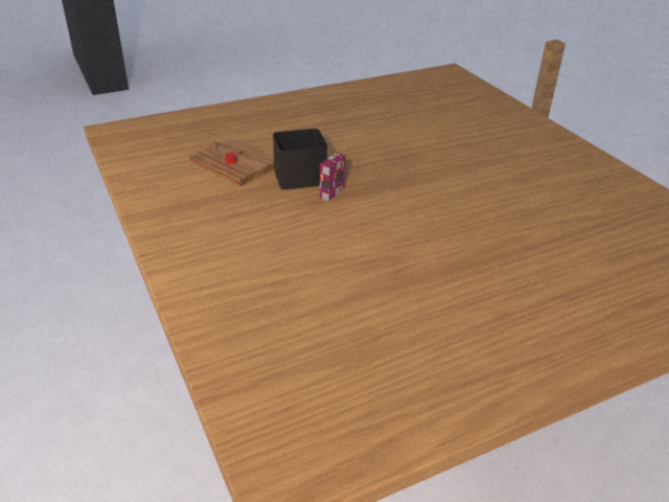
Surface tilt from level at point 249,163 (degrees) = 0
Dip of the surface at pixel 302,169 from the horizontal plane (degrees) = 90
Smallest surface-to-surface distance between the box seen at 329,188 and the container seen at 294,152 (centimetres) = 1.7
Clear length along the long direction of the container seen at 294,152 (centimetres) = 8.7
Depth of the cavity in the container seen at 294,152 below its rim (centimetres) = 7.9
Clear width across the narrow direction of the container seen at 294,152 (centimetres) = 7.6
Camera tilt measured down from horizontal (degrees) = 36
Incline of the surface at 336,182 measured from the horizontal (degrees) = 90
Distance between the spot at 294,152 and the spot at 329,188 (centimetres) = 9.2
